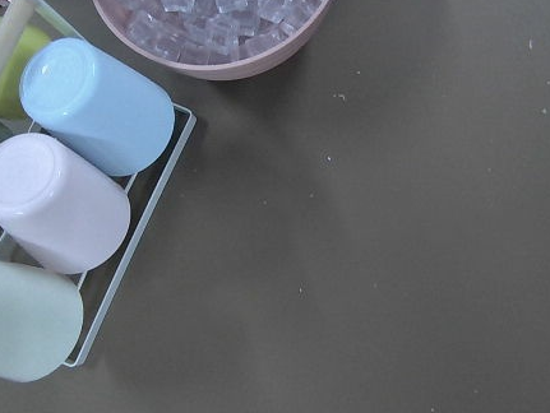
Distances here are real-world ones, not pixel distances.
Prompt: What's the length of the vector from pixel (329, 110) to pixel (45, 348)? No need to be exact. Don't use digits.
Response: Two hundred eighty-five millimetres.

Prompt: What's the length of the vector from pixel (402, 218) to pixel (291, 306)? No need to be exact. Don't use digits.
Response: One hundred fifteen millimetres.

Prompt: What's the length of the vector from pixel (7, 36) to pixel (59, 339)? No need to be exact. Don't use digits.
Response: One hundred ninety-five millimetres.

